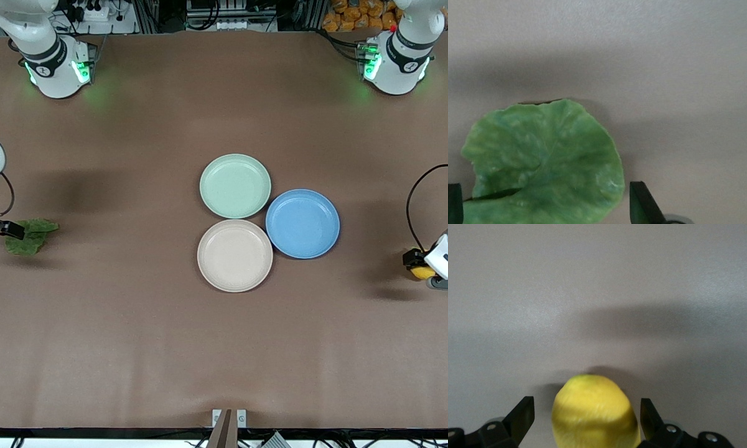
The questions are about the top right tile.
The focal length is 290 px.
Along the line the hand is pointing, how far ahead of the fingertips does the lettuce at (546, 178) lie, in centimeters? The lettuce at (546, 178) is 2.5 cm ahead.
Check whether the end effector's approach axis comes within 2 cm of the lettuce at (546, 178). yes
